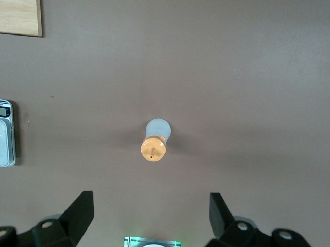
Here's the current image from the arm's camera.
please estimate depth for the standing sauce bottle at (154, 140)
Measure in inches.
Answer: 16.5 inches
